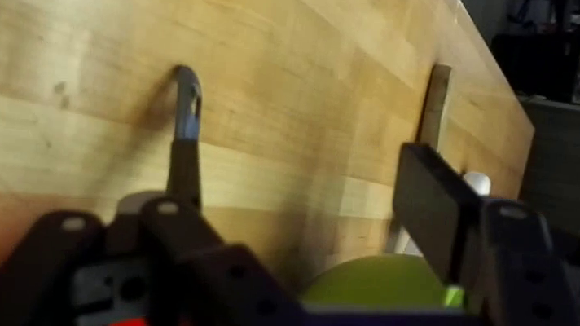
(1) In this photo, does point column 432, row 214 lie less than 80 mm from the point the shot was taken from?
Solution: nope
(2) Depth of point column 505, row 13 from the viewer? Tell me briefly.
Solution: 5632 mm from the camera.
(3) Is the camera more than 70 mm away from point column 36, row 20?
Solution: yep
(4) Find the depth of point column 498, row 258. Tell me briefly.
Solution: 109 mm, roughly.
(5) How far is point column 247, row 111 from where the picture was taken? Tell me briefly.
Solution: Depth: 269 mm.
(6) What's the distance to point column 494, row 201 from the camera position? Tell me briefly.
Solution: 139 mm.
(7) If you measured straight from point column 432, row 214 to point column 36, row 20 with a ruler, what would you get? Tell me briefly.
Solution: They're about 118 mm apart.
